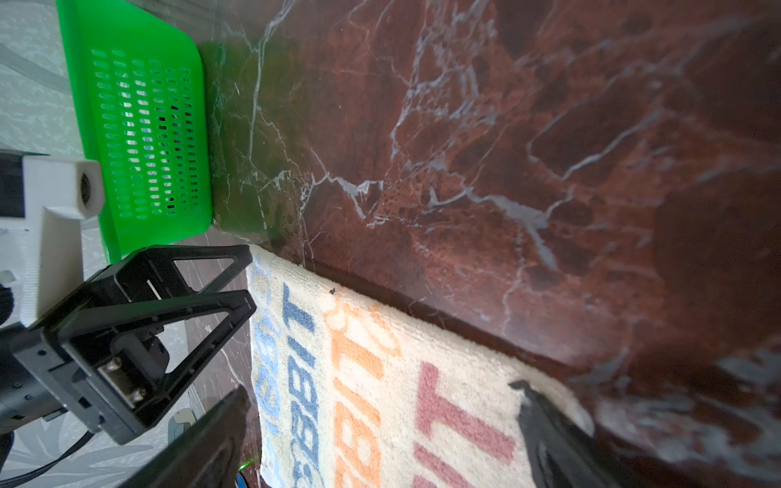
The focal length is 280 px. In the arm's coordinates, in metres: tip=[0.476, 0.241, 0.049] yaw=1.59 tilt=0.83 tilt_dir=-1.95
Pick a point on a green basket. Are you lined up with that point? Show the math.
Green basket: at (134, 62)
Spot straight below the gripper: (436, 358)
Offset right in the picture ≈ -0.269 m
Offset up in the picture ≈ 0.169 m
Picture right, in the arm's axes = (cos(yaw), sin(yaw)) = (cos(1.59), sin(1.59)) = (-0.019, 1.000)
Picture up, in the arm's axes = (-sin(yaw), cos(yaw)) = (-1.000, -0.019)
Move = offset right × picture right + offset up × picture up = -0.269 × (-0.019, 1.000) + 0.169 × (-1.000, -0.019) = (-0.164, -0.272) m
Target = tip + move = (0.476, 0.241) + (-0.164, -0.272) = (0.312, -0.031) m
Distance to move = √((-0.164)² + (-0.272)²) = 0.318 m
Lined up (within 0.02 m)? 0.318 ≥ 0.02, so no
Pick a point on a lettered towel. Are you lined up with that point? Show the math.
Lettered towel: at (389, 404)
Spot straight below the gripper: (436, 358)
Offset right in the picture ≈ -0.028 m
Offset up in the picture ≈ -0.035 m
Picture right, in the arm's axes = (cos(yaw), sin(yaw)) = (cos(1.59), sin(1.59)) = (-0.019, 1.000)
Picture up, in the arm's axes = (-sin(yaw), cos(yaw)) = (-1.000, -0.019)
Move = offset right × picture right + offset up × picture up = -0.028 × (-0.019, 1.000) + (-0.035) × (-1.000, -0.019) = (0.036, -0.027) m
Target = tip + move = (0.476, 0.241) + (0.036, -0.027) = (0.512, 0.214) m
Distance to move = √(0.036² + (-0.027)²) = 0.045 m
Lined up (within 0.02 m)? 0.045 ≥ 0.02, so no
